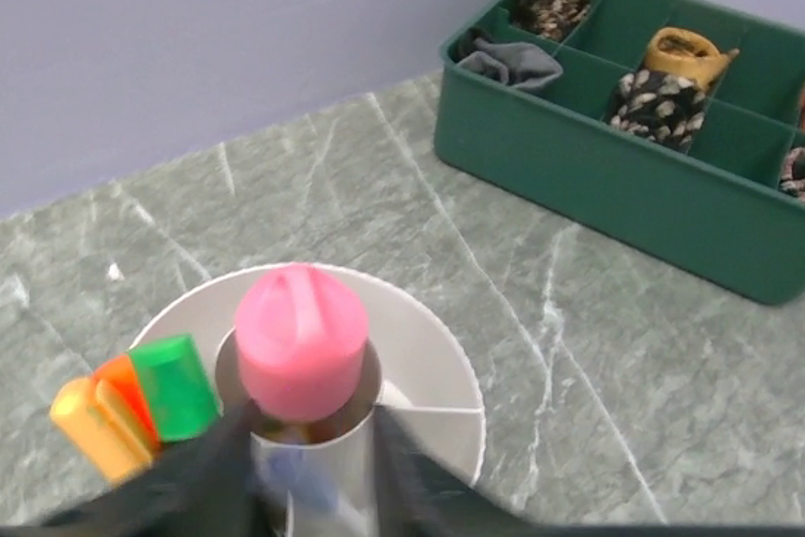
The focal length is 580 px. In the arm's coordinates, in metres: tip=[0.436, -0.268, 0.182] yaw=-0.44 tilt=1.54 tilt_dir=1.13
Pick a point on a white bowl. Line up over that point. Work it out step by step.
White bowl: at (439, 376)
Spot straight below the gripper: (307, 528)
Error right in the picture: about 0.055 m
Error up in the picture: about 0.068 m
Picture right, in the arm's axes = (cos(yaw), sin(yaw)) = (cos(-0.44), sin(-0.44)) = (0.905, -0.426)
Picture up, in the arm's axes = (-sin(yaw), cos(yaw)) = (0.426, 0.905)
Move = error right * picture right + error up * picture up = 0.055 * (0.905, -0.426) + 0.068 * (0.426, 0.905) = (0.079, 0.038) m
New position = tip + move = (0.436, -0.268) + (0.079, 0.038) = (0.515, -0.230) m
Length of the move = sqrt(0.079^2 + 0.038^2) = 0.088 m
Lined up to begin with (within 0.02 m)? 0.088 >= 0.02, so no
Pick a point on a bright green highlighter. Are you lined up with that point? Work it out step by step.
Bright green highlighter: at (173, 385)
Spot straight below the gripper: (307, 528)
Error right in the picture: about -0.046 m
Error up in the picture: about 0.028 m
Picture right, in the arm's axes = (cos(yaw), sin(yaw)) = (cos(-0.44), sin(-0.44)) = (0.905, -0.426)
Picture up, in the arm's axes = (-sin(yaw), cos(yaw)) = (0.426, 0.905)
Move = error right * picture right + error up * picture up = -0.046 * (0.905, -0.426) + 0.028 * (0.426, 0.905) = (-0.030, 0.045) m
New position = tip + move = (0.436, -0.268) + (-0.030, 0.045) = (0.406, -0.223) m
Length of the move = sqrt((-0.030)^2 + 0.045^2) = 0.054 m
Lined up (within 0.02 m)? 0.054 >= 0.02, so no
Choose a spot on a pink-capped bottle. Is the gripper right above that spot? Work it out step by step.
Pink-capped bottle: at (300, 341)
Spot straight below the gripper: (307, 528)
Error right in the picture: about -0.005 m
Error up in the picture: about 0.027 m
Picture right, in the arm's axes = (cos(yaw), sin(yaw)) = (cos(-0.44), sin(-0.44)) = (0.905, -0.426)
Picture up, in the arm's axes = (-sin(yaw), cos(yaw)) = (0.426, 0.905)
Move = error right * picture right + error up * picture up = -0.005 * (0.905, -0.426) + 0.027 * (0.426, 0.905) = (0.007, 0.027) m
New position = tip + move = (0.436, -0.268) + (0.007, 0.027) = (0.443, -0.241) m
Length of the move = sqrt(0.007^2 + 0.027^2) = 0.028 m
Lined up (within 0.02 m)? 0.028 >= 0.02, so no
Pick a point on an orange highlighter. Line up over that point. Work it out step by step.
Orange highlighter: at (103, 422)
Spot straight below the gripper: (307, 528)
Error right in the picture: about -0.069 m
Error up in the picture: about 0.018 m
Picture right, in the arm's axes = (cos(yaw), sin(yaw)) = (cos(-0.44), sin(-0.44)) = (0.905, -0.426)
Picture up, in the arm's axes = (-sin(yaw), cos(yaw)) = (0.426, 0.905)
Move = error right * picture right + error up * picture up = -0.069 * (0.905, -0.426) + 0.018 * (0.426, 0.905) = (-0.055, 0.046) m
New position = tip + move = (0.436, -0.268) + (-0.055, 0.046) = (0.381, -0.222) m
Length of the move = sqrt((-0.055)^2 + 0.046^2) = 0.072 m
Lined up to begin with (within 0.02 m)? 0.072 >= 0.02, so no
